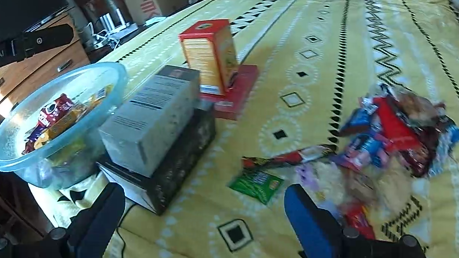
Question: Give your best guess for how wide the orange box seen at (207, 44) is. Tell me briefly.
Answer: 9.8cm or so.

Question: Need depth of the orange box seen at (207, 44) from the camera. Tell me briefly.
Answer: Depth: 39.2cm.

